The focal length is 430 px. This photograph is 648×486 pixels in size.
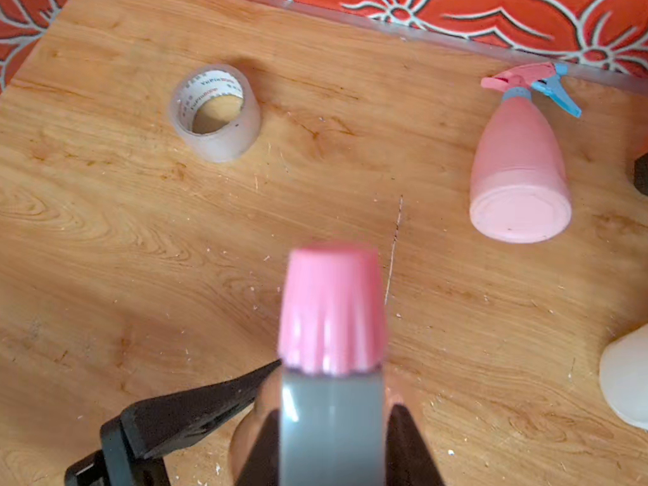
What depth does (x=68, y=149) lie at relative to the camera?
1.705 feet

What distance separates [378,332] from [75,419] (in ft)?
1.489

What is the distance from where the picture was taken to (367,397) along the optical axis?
0.229ft

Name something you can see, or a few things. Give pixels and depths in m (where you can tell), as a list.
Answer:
- pink-and-grey nozzle (329,338)
- pink bottle (520,174): 0.343 m
- clear tape roll (216,111)
- table (74,246): 0.482 m
- pink-and-blue nozzle (537,81): 0.439 m

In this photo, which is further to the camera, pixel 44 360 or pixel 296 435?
pixel 44 360

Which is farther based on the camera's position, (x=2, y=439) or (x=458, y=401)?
(x=2, y=439)

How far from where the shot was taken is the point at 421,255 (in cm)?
42.6

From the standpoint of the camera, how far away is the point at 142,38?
0.554 meters

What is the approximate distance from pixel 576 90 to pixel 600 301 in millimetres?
218

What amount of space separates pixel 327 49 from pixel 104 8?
1.082ft

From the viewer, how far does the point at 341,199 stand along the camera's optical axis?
453 millimetres

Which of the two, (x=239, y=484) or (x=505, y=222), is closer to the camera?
(x=239, y=484)

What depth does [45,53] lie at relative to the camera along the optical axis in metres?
0.568

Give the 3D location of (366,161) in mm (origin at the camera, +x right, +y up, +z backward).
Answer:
(47, 86, -462)

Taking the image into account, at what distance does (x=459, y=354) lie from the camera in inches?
15.63

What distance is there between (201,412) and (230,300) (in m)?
0.236

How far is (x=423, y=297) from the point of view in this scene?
41.5 cm

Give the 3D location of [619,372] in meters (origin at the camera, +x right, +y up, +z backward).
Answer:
(0.233, -0.093, -0.339)
